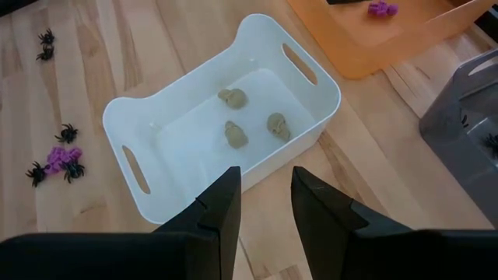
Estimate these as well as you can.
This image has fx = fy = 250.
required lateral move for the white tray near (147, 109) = Left
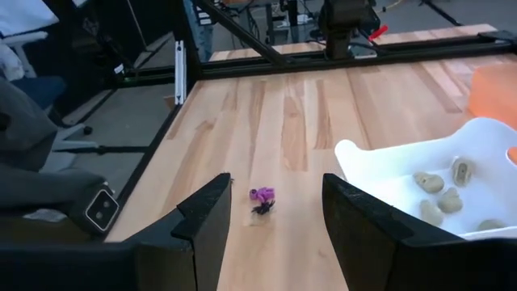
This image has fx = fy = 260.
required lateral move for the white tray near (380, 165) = Right
